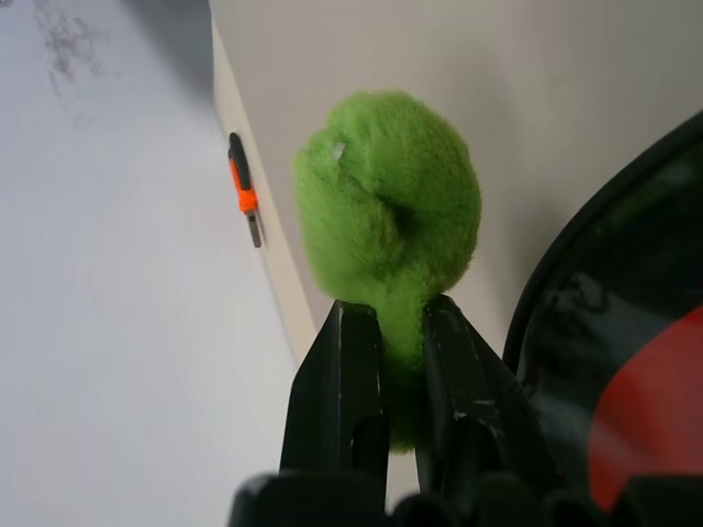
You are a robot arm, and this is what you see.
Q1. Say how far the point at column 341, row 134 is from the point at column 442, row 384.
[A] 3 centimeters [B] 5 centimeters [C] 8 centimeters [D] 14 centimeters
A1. [B]

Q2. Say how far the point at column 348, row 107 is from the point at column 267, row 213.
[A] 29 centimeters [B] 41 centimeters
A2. [B]

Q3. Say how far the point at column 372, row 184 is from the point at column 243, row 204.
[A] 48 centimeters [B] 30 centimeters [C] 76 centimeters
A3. [A]

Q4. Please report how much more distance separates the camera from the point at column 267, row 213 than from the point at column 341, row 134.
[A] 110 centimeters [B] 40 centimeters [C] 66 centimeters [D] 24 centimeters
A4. [B]

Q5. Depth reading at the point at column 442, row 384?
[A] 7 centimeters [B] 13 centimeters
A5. [A]

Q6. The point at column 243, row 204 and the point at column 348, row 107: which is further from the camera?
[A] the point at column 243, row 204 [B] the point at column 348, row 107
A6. [A]

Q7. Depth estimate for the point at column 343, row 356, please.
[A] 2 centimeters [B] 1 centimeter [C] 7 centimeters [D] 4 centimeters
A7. [C]

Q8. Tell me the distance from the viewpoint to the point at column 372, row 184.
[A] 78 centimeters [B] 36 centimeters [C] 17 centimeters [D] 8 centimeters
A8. [D]

